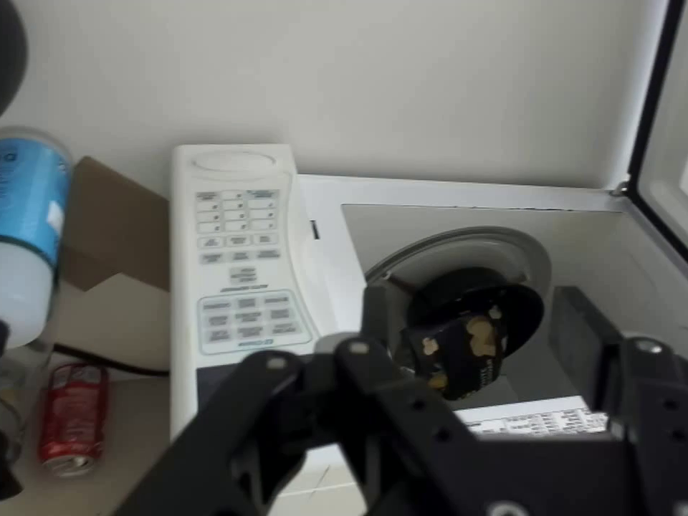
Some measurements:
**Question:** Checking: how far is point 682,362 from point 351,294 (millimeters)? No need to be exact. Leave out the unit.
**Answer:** 264

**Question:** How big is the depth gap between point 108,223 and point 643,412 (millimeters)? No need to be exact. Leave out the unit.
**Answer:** 409

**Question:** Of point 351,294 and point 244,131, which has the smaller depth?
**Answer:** point 351,294

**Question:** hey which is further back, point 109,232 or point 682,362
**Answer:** point 109,232

